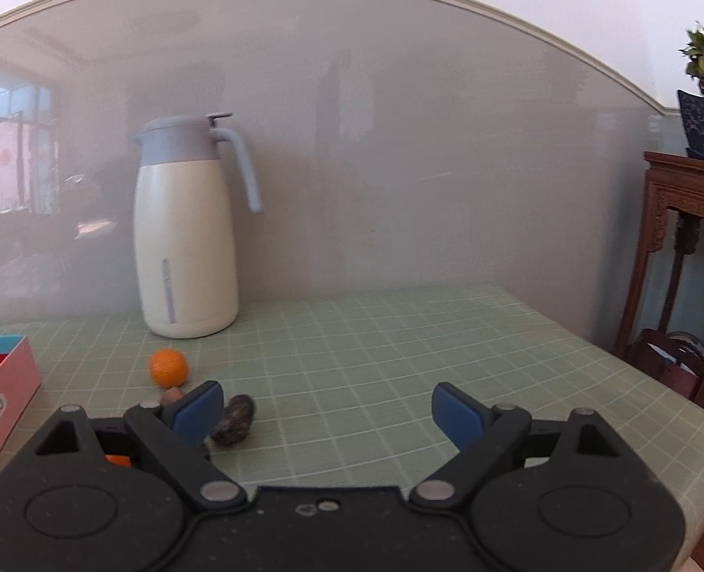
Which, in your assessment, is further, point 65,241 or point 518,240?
point 518,240

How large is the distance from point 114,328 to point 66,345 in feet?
0.24

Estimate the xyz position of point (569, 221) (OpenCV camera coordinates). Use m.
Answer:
(0.481, -0.146, 0.695)

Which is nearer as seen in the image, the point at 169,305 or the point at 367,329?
the point at 169,305

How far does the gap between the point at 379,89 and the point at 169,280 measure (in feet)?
1.35

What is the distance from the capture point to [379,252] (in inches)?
22.78

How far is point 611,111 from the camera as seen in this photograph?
66.5 centimetres

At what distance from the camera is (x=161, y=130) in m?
0.34

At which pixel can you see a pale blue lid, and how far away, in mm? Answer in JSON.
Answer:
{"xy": [178, 143], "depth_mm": 347}

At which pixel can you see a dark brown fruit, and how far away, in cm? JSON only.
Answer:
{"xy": [236, 419], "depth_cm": 23.4}

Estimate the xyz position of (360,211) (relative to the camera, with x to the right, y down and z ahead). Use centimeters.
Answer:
(1.4, -11.3, 55.1)

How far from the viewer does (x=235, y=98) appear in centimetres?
44.8

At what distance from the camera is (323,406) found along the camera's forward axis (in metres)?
0.30

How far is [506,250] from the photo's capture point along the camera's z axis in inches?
25.88

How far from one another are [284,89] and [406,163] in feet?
0.72

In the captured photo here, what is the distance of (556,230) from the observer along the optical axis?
2.258 ft

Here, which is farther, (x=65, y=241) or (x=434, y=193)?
(x=434, y=193)

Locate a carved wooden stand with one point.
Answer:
[681,242]

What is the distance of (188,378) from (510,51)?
2.473ft

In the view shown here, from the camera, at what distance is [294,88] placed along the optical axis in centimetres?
47.0
